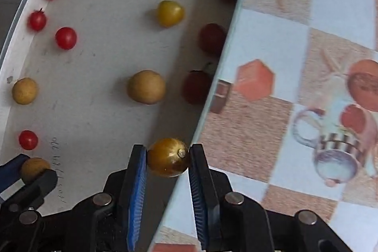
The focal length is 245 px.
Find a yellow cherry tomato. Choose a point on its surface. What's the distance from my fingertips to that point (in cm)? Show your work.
Where the fingertips would meet: pixel (168, 158), depth ≈ 12.9 cm
Yellow cherry tomato: pixel (168, 157), depth ≈ 11.1 cm
Forward = object depth - fingertip depth = 11.1 - 12.9 = -1.8 cm
Right of the fingertips ≈ 0.0 cm
Down from the fingertips ≈ -0.6 cm
Straight-line distance = sqrt(forward^2 + right^2 + down^2) = sqrt((-1.8)^2 + 0.0^2 + (-0.6)^2) = 1.9 cm
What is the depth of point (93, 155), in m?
0.201
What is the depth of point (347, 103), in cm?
15.4
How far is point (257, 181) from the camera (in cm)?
16.8
